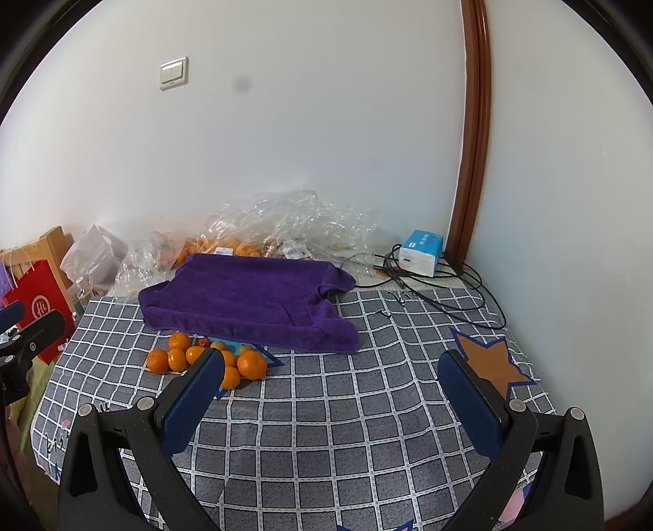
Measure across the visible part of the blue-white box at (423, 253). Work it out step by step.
Physical size ~ 9.1 cm
Edges: (401, 246), (439, 258)
Apparent size = sqrt((439 - 401)**2 + (258 - 246)**2) = 40 px
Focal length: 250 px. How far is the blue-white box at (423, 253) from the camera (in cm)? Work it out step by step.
Distance = focal length * physical size / apparent size = 250 * 9.1 / 40 = 56.9 cm
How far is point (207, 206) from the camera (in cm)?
61.1
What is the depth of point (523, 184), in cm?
39.8
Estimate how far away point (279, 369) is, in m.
0.341
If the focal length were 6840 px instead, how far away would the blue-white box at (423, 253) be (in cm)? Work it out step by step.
Distance = focal length * physical size / apparent size = 6840 * 9.1 / 40 = 1556.1 cm
